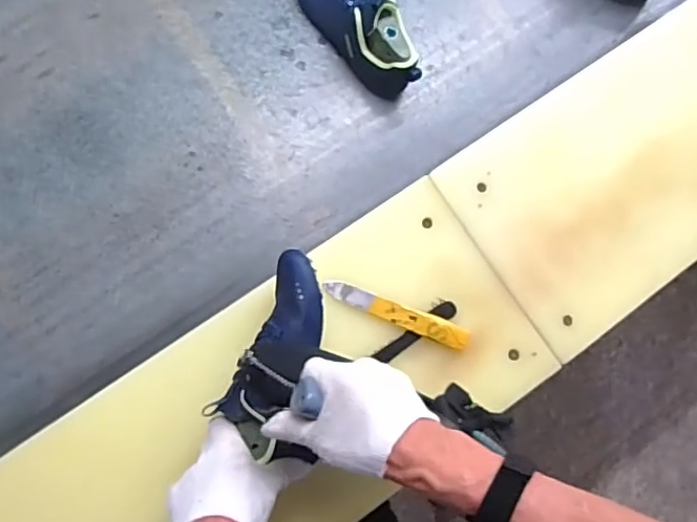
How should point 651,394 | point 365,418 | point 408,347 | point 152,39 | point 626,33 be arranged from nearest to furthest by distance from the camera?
point 365,418 → point 408,347 → point 152,39 → point 626,33 → point 651,394

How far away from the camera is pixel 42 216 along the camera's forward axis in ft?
2.209

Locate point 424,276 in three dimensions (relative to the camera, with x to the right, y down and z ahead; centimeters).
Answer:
(8.6, 1.7, 65.8)

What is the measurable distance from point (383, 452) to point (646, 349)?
1.305m

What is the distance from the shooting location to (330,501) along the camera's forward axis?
0.612m

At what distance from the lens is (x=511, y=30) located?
78.4 centimetres

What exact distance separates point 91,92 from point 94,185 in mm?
114

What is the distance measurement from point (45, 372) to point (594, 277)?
0.634 m

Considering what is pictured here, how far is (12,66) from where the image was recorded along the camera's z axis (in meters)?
0.693

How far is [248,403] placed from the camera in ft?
1.752

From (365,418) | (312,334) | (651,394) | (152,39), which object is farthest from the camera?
(651,394)

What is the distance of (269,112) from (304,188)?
0.105 meters

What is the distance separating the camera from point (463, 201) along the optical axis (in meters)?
0.672

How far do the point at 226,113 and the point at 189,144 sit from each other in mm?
59

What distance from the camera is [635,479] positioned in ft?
4.688

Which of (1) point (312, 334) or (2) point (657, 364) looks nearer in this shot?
(1) point (312, 334)

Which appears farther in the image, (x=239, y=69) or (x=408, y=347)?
(x=239, y=69)

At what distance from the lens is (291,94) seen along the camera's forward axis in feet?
2.386

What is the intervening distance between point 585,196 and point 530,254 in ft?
0.324

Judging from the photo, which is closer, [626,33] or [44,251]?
[44,251]

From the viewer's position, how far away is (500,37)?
77.9 centimetres

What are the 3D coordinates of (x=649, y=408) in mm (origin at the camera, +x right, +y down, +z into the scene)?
(743, 364, 1436)

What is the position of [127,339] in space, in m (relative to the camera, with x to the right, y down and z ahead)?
(-0.251, 0.089, 0.663)
